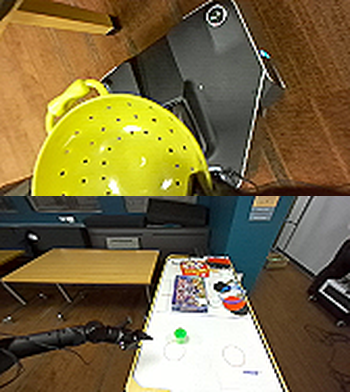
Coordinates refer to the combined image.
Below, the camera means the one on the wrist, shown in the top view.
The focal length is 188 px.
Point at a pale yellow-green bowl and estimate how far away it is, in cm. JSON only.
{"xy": [119, 151], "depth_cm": 15.1}
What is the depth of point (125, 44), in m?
1.049
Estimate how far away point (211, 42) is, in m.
0.533
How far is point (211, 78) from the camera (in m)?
0.546
